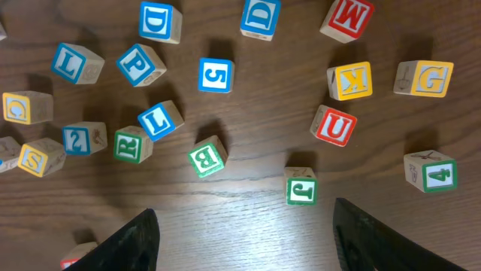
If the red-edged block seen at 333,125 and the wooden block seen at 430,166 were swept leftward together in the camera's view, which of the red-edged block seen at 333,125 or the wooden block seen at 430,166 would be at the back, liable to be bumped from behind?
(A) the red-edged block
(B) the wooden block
B
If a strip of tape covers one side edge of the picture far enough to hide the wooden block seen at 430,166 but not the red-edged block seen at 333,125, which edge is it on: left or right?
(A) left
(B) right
B
